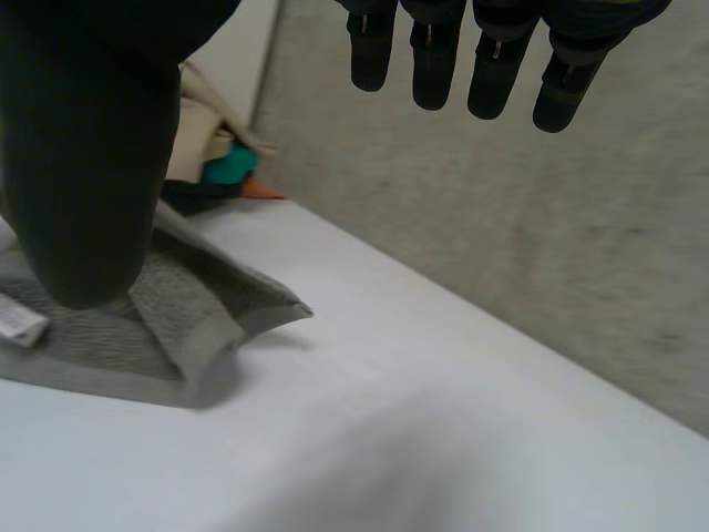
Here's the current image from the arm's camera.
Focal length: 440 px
1. Could you tell me how far apart point 274,480 and point 604,378 really are?
424 mm
2. How far into the scene is point 425,370, counting from the camera?
391 mm
3. From the camera's point of view, how much farther is point 433,174 than point 588,386?
163 mm
